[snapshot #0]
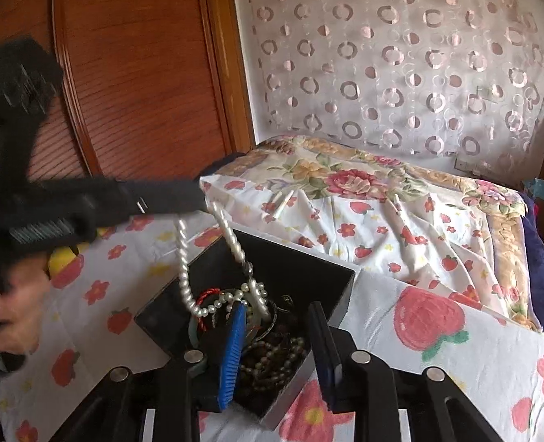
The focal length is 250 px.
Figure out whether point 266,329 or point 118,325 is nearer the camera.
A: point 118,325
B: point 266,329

B

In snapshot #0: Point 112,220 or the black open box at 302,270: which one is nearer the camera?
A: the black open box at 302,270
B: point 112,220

B

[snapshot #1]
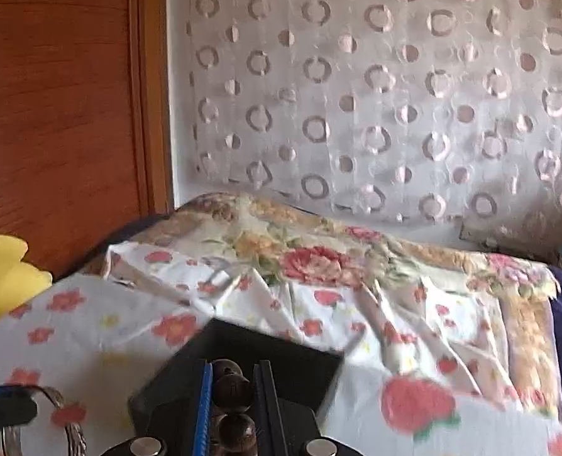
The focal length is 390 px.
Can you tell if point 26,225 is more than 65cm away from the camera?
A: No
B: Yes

B

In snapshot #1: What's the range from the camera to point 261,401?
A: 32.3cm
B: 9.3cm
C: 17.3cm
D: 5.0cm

B

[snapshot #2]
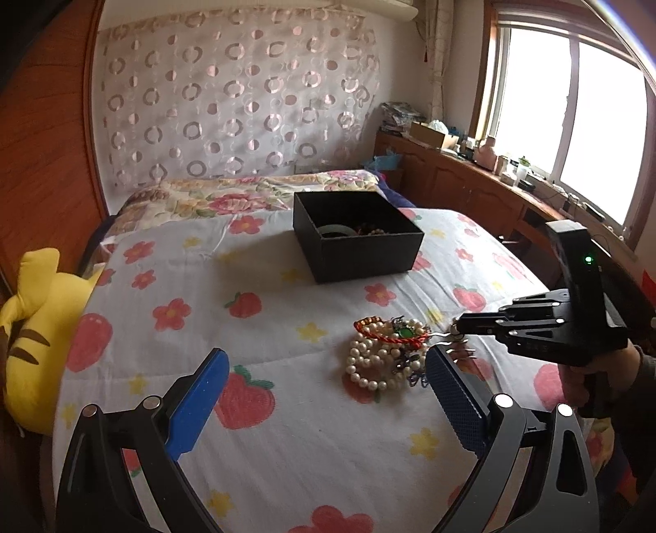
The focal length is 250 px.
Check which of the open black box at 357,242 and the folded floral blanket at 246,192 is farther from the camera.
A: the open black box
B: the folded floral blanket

B

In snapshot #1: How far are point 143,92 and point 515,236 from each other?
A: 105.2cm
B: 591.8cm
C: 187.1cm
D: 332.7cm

C

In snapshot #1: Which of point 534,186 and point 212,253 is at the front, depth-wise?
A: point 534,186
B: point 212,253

B

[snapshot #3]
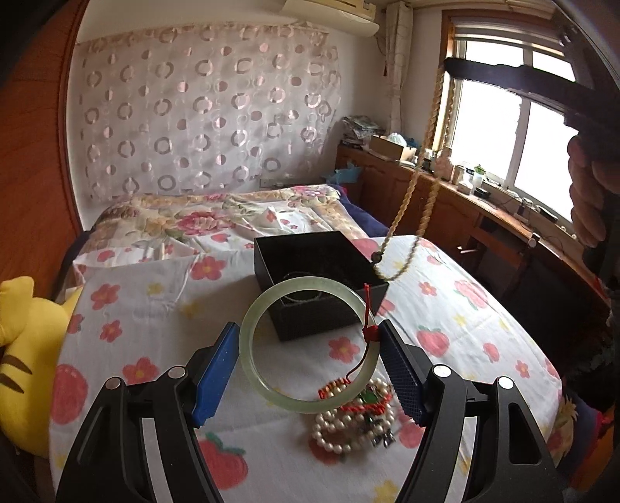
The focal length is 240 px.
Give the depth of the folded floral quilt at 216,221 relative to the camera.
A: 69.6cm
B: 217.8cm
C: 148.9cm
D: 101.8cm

D

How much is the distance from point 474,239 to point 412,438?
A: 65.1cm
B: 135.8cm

B

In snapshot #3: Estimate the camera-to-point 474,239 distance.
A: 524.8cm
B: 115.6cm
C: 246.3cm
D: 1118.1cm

B

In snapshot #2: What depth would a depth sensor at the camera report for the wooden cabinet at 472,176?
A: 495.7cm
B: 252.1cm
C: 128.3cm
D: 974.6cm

C

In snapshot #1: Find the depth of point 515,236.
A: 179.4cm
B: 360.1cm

A

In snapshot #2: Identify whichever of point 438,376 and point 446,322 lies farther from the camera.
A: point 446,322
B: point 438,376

A

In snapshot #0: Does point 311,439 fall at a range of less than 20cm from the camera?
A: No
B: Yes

B

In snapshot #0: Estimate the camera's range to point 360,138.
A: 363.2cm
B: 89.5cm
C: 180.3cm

C

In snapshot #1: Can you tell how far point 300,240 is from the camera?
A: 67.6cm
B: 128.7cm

B

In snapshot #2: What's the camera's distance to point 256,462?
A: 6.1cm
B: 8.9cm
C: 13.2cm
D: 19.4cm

C

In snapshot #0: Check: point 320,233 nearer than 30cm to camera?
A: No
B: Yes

A

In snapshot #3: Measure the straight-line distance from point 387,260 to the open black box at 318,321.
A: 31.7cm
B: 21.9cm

B

